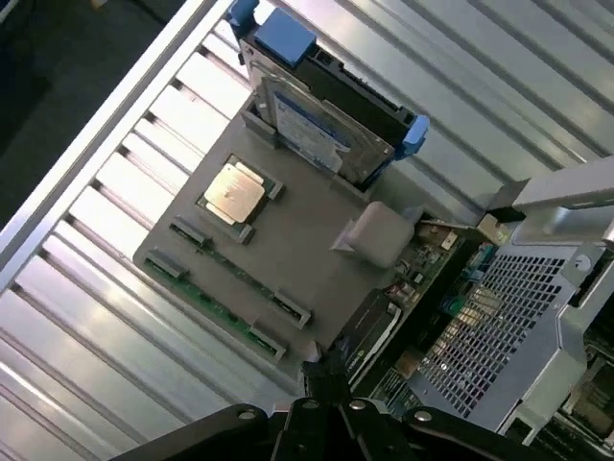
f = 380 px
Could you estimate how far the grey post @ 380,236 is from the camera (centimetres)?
20.7

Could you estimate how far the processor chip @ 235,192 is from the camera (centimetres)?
32.8

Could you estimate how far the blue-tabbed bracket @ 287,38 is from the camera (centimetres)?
19.3

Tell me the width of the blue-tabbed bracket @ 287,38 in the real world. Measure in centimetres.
2.6

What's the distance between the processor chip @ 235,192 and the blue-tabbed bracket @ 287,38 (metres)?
0.159

